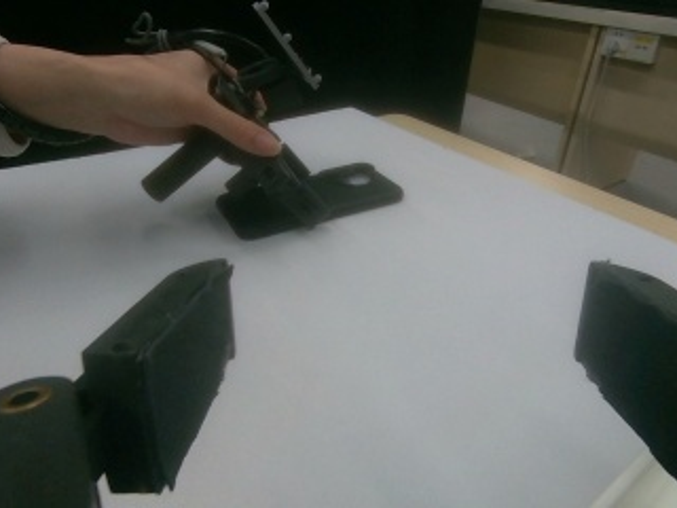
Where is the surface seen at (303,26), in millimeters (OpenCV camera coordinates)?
(-103, -683, 1384)

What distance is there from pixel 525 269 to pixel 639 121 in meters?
1.479

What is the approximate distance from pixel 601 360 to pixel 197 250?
325mm

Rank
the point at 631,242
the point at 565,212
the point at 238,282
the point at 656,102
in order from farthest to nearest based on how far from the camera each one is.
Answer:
1. the point at 656,102
2. the point at 565,212
3. the point at 631,242
4. the point at 238,282

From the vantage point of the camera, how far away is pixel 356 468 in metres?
0.213

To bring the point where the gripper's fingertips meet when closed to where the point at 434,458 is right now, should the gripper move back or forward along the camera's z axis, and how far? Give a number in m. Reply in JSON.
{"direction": "forward", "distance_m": 0.105}

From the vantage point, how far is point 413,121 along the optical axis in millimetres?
702

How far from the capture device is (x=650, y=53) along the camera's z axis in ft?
4.453

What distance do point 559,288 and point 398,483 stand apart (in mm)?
196

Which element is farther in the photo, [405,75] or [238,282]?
[405,75]

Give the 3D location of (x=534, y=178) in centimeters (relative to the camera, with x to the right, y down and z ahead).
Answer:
(23.4, -9.0, 53.7)

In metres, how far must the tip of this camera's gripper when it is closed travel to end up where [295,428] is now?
0.149

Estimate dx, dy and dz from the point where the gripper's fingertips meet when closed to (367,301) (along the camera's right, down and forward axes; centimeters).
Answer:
(0.5, 2.6, 20.4)

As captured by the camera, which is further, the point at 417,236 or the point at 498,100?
the point at 498,100

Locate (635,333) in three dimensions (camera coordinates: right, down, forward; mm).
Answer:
(54, 14, 80)

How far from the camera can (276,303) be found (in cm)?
31.5

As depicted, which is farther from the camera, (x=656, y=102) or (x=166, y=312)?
(x=656, y=102)

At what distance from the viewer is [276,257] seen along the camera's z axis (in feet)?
1.190

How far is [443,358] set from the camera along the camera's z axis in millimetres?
271

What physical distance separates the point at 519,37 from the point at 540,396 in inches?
70.39

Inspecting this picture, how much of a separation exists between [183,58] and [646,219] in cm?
45.7

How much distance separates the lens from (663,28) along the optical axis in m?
1.294

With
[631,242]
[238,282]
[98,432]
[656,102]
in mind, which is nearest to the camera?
[98,432]

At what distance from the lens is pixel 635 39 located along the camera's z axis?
137.2 cm

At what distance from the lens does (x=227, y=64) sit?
36.1 cm

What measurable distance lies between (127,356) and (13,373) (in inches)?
10.20

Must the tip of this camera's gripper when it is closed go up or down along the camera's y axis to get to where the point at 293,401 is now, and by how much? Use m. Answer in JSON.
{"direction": "down", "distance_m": 0.071}
